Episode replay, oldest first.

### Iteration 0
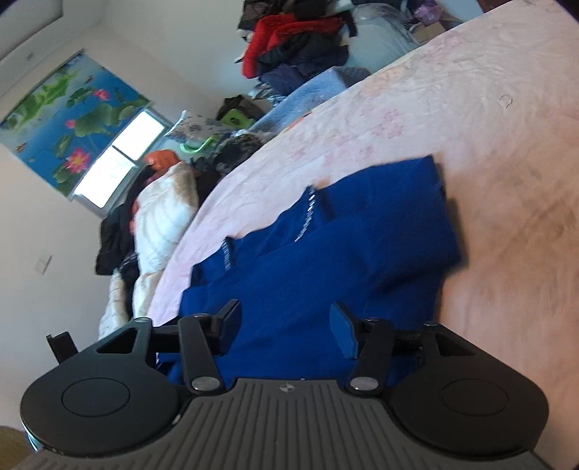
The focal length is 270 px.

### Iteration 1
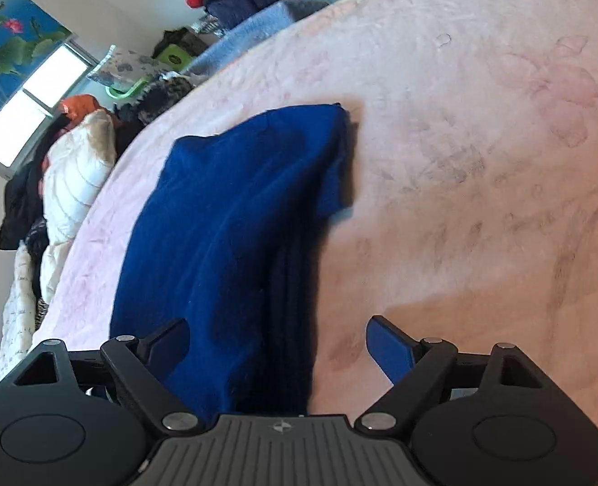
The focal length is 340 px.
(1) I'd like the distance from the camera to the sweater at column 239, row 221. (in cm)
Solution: 18.9
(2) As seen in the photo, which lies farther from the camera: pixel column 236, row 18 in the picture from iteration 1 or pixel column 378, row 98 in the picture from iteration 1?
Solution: pixel column 236, row 18 in the picture from iteration 1
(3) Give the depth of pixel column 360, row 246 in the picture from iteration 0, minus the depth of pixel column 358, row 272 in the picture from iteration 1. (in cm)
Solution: 3.2
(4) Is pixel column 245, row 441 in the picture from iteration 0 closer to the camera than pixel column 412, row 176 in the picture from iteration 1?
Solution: yes
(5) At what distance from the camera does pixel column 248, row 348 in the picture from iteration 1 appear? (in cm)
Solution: 15.2
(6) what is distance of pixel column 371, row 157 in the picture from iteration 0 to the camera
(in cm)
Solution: 28.2
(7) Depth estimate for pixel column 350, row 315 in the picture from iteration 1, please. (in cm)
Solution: 16.1
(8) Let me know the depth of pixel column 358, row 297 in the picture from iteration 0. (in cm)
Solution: 18.2
